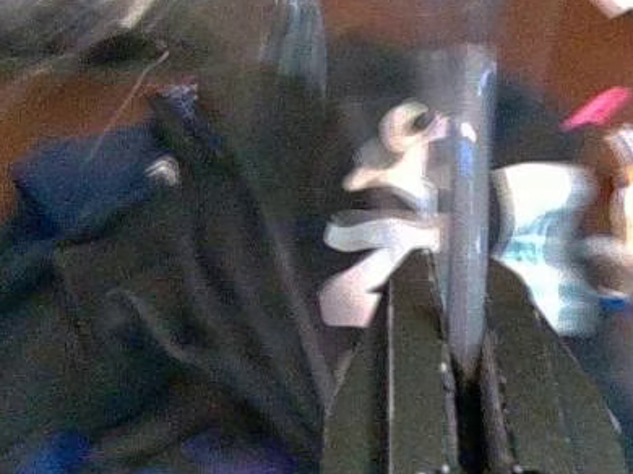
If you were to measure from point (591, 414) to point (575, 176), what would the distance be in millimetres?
337

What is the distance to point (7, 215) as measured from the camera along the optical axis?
293mm

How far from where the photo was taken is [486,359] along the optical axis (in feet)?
0.250

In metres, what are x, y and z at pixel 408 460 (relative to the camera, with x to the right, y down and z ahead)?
(0.009, 0.022, 0.066)

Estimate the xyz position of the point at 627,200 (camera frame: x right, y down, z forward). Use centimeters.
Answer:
(19.8, -2.3, 40.0)

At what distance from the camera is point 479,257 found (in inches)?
3.25

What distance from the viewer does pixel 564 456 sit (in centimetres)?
6.5

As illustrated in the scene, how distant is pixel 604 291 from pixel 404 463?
319 mm

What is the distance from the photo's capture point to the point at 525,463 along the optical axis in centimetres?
6.4

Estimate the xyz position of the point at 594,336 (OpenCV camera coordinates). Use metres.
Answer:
(0.144, 0.052, 0.333)

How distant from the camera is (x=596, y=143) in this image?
0.432 meters

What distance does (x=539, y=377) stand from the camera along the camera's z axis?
0.073m

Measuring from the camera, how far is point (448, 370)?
0.247 feet

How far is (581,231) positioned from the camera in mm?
384
